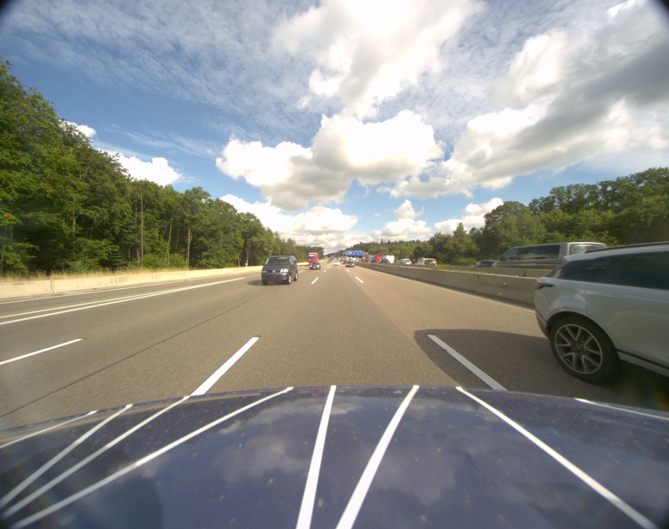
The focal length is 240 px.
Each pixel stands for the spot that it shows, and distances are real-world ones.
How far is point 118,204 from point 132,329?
2051 inches

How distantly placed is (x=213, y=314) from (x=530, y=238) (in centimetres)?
5997

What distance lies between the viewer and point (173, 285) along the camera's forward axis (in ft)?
62.8

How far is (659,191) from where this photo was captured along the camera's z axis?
47.2 metres

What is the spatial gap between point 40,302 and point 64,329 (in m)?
8.45

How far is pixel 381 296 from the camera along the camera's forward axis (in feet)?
36.3

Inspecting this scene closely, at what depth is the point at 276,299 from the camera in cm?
1092

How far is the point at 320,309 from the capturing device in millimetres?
8508

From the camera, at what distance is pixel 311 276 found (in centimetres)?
2587

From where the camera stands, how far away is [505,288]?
4270 mm

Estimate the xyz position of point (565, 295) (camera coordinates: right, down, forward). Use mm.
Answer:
(3133, 419, 3325)

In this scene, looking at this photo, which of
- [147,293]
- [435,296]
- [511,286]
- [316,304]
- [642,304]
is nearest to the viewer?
[642,304]

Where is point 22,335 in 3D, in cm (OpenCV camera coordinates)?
(-781, 177, 610)

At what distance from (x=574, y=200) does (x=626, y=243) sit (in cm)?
4766

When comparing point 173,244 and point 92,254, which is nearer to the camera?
point 92,254

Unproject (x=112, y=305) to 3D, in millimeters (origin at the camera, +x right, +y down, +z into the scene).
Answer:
(-9381, 1719, 10306)

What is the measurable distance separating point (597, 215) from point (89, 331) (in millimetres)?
69418

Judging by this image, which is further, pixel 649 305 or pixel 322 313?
pixel 322 313

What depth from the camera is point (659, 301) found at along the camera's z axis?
9.02 ft

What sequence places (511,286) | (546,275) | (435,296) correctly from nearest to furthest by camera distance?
(546,275)
(511,286)
(435,296)

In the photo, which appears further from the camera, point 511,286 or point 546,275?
point 511,286

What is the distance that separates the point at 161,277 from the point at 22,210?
27.0 meters

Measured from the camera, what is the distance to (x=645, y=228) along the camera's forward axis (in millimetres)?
38289
